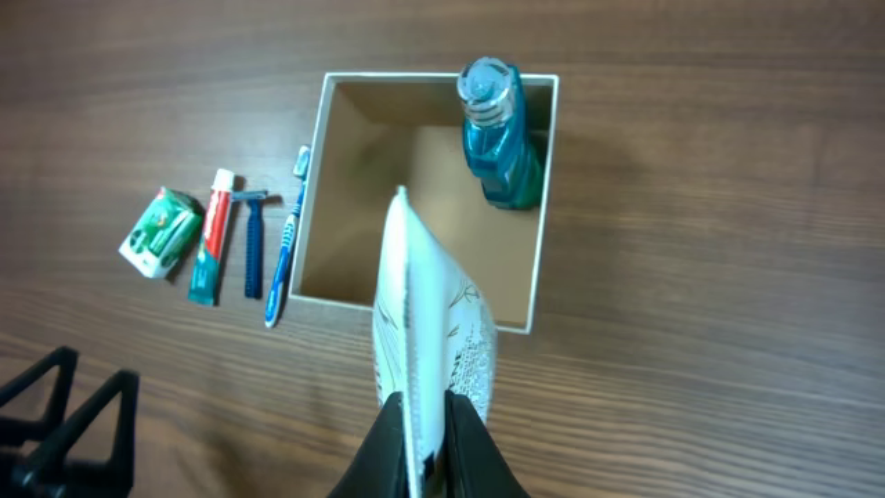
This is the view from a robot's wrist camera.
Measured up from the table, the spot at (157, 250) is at 3 cm.
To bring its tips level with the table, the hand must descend 32 cm.
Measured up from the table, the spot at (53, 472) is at 19 cm.
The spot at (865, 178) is 0 cm above the table.
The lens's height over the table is 42 cm.
